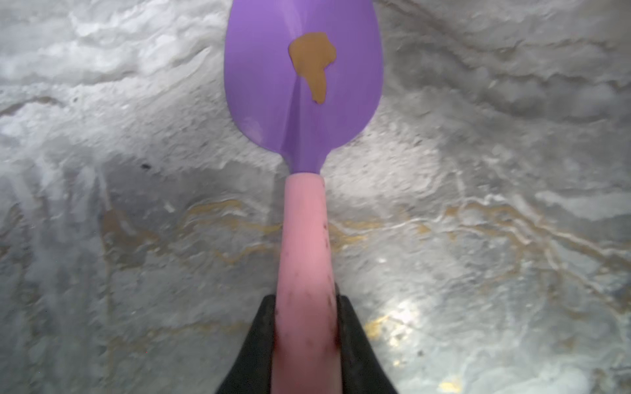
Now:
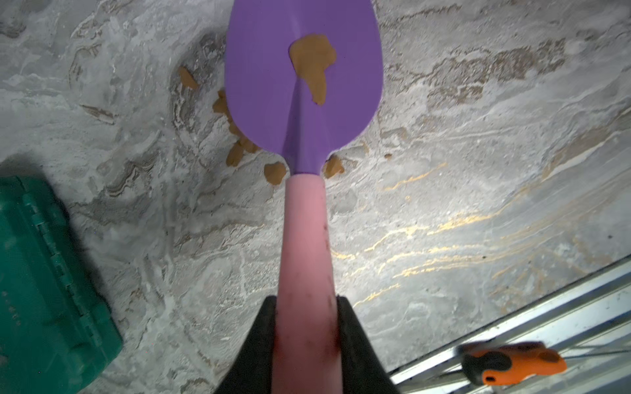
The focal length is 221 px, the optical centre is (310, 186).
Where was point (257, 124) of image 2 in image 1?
moved
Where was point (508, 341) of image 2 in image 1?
out of view
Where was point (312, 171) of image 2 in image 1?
moved
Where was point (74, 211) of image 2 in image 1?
out of view
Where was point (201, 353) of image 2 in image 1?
out of view
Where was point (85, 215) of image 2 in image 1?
out of view
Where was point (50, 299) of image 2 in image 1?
out of view
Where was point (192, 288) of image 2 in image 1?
out of view
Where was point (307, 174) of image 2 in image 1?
moved
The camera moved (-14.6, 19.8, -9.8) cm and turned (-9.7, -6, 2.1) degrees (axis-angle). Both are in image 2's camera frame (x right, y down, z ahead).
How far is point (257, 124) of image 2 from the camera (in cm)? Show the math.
Match in image 1: it moved, so can't triangulate
Depth by eye ≈ 10.8 cm
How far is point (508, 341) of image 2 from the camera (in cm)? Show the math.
Match in image 1: out of view, so can't triangulate
Depth by eye ≈ 22.2 cm
